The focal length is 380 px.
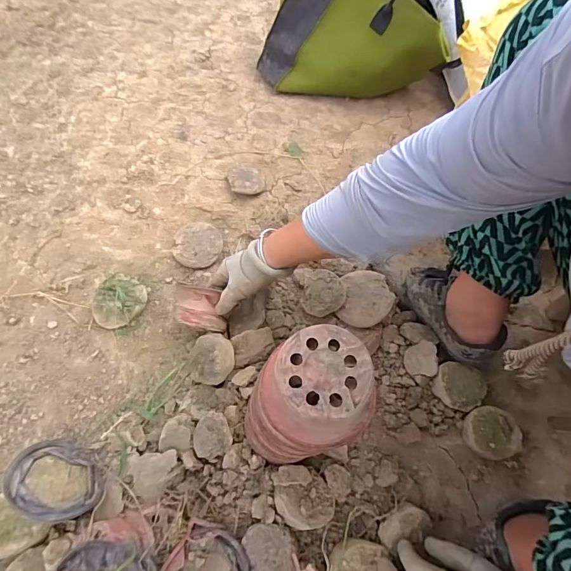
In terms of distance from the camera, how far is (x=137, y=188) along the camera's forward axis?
732 millimetres

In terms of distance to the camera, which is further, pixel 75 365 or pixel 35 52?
pixel 35 52

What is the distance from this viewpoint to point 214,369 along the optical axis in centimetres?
51.1

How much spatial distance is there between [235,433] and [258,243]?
0.253m

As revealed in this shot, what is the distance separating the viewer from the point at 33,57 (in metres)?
0.945

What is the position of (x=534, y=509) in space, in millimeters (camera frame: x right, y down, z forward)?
(292, 263, 448)

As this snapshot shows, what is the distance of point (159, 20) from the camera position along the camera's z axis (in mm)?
1059

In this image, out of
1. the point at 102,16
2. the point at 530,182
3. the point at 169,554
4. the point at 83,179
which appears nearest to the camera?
the point at 530,182

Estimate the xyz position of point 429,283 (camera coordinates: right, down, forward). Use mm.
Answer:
(217, -3, 575)

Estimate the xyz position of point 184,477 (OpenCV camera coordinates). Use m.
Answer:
(-0.127, 0.243, 0.483)

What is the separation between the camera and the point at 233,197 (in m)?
0.736

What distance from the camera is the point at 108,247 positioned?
2.178ft

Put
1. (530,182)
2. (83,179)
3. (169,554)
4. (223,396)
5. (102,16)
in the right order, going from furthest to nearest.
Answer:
(102,16) > (83,179) > (223,396) > (169,554) > (530,182)

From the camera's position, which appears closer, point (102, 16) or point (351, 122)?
point (351, 122)

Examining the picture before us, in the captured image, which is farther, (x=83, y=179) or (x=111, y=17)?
(x=111, y=17)

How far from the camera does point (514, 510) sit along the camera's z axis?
449 mm

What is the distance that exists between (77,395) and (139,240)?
27.5 cm

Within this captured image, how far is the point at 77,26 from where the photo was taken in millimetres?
1007

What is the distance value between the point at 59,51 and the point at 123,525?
1081 mm

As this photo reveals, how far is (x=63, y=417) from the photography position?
518mm

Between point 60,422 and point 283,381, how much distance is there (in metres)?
0.402

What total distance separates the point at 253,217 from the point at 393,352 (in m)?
0.349

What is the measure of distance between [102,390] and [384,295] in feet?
1.412
